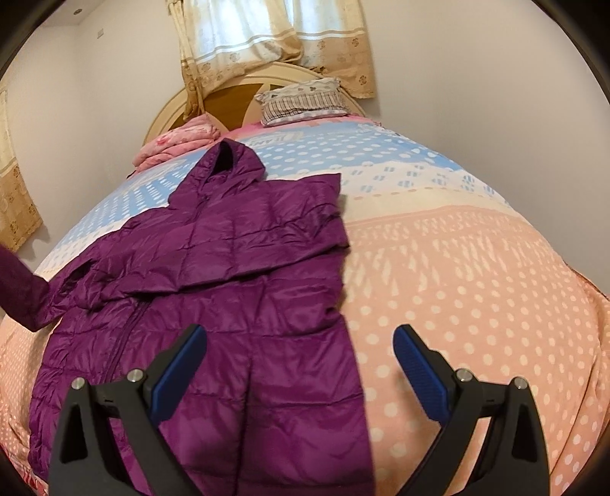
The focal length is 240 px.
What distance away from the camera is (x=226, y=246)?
10.38 inches

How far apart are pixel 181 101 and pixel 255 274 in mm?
1864

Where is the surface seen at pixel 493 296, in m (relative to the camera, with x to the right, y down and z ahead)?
(0.173, 0.032, 0.152)

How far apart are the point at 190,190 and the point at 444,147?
1.731m

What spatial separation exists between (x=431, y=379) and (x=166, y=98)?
212.9cm

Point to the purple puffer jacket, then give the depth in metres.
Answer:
(212,305), 0.204 metres

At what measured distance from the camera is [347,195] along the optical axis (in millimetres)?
357

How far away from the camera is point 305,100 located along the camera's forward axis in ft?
4.099

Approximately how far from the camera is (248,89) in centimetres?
133.9

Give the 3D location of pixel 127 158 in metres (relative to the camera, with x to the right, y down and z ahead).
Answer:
(-1.574, -0.946, 1.592)

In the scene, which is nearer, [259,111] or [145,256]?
[145,256]

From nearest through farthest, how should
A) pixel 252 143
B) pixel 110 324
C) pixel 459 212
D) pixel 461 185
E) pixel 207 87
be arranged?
pixel 110 324, pixel 459 212, pixel 461 185, pixel 252 143, pixel 207 87

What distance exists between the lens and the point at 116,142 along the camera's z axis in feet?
4.863

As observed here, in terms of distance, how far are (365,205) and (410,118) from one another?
1.695 metres

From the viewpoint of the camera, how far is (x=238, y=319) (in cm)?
18.9

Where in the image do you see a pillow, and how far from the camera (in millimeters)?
(305, 100), 1250 millimeters

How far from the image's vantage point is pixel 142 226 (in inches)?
15.01

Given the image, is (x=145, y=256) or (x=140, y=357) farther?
(x=145, y=256)

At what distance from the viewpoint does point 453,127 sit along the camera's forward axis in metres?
1.140

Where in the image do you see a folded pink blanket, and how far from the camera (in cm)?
(176,142), 117.2 cm
